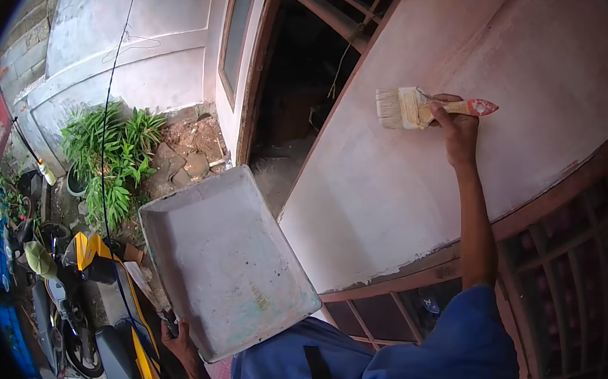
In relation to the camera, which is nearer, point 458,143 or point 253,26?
point 458,143

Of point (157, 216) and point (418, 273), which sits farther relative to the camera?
point (418, 273)

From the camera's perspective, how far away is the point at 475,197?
283 millimetres

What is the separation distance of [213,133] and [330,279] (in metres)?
2.034

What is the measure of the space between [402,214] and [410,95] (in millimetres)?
358

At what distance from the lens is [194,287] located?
406mm

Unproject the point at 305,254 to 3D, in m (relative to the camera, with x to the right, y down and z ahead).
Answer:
(0.005, 0.358, 1.228)

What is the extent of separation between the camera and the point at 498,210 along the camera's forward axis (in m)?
0.336

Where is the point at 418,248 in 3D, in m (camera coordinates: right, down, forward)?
(0.308, 0.163, 0.559)

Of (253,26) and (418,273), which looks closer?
(418,273)

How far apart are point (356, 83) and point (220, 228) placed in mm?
507

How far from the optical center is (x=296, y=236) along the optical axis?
1.270 metres

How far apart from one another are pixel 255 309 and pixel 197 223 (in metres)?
0.227

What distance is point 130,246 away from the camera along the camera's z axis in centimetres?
167.0

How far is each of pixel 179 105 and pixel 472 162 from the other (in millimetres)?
2565

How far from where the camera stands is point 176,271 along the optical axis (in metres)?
0.407

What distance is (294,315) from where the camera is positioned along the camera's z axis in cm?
41.0

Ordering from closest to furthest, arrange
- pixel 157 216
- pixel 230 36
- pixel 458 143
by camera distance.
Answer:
pixel 458 143
pixel 157 216
pixel 230 36

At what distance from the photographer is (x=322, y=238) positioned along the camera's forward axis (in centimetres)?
101.6

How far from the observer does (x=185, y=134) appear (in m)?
2.248

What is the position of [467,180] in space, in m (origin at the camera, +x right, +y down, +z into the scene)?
(0.248, -0.013, 0.287)

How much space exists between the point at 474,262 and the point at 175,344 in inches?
21.69

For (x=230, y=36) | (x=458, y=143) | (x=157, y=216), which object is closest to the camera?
(x=458, y=143)
